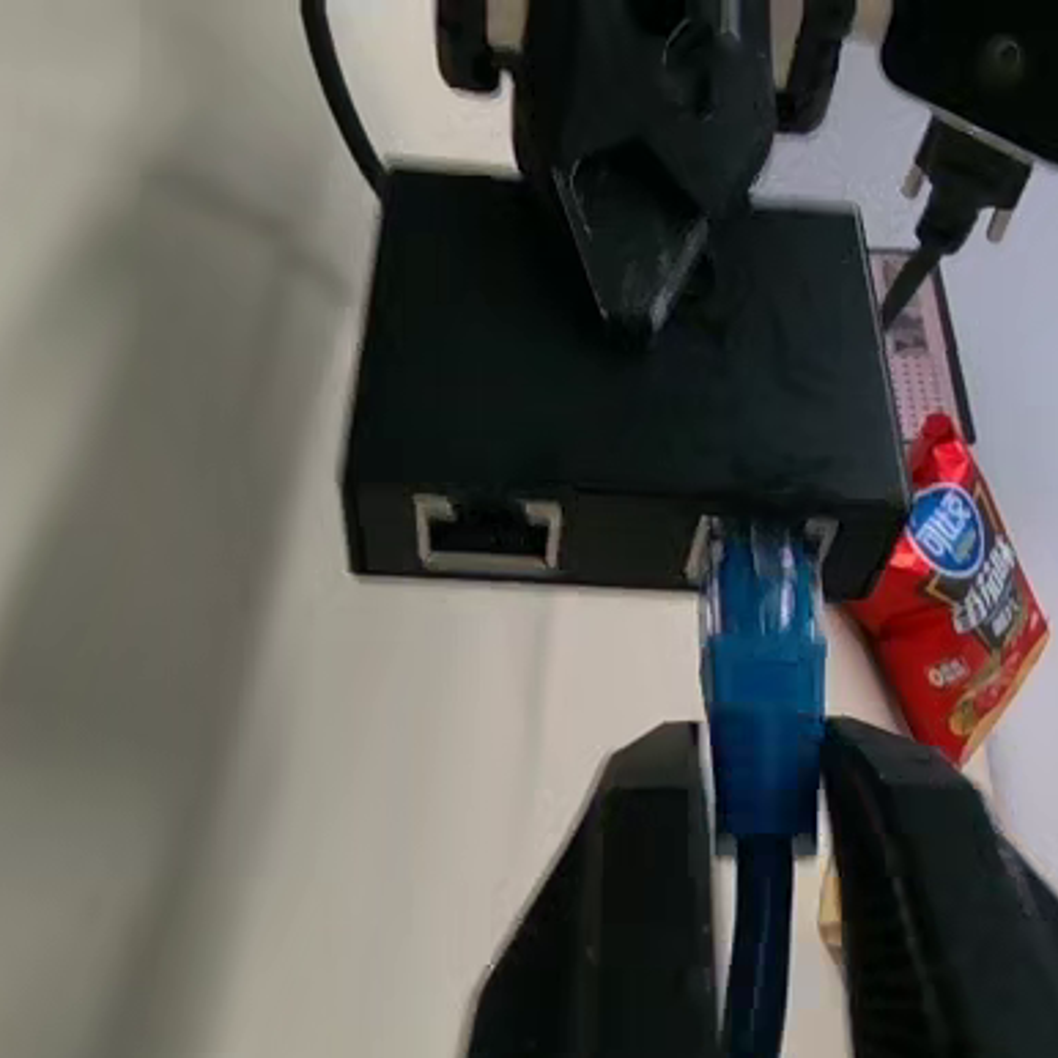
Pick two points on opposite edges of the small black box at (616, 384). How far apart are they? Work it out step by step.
True size ≈ 5.8 cm
Opposite edges: (359, 371), (888, 398)
Size in the image = √((888 − 359)² + (398 − 371)²) = 530 px
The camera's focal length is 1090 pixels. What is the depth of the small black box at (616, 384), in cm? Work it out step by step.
Depth = focal length × true size / size in the image = 1090 × 5.8 / 530 = 11.9 cm
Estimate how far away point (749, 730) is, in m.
0.100
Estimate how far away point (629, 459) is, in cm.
11.1
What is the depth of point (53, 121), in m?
0.210
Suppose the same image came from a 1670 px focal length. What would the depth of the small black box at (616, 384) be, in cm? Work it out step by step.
Depth = focal length × true size / size in the image = 1670 × 5.8 / 530 = 18.3 cm
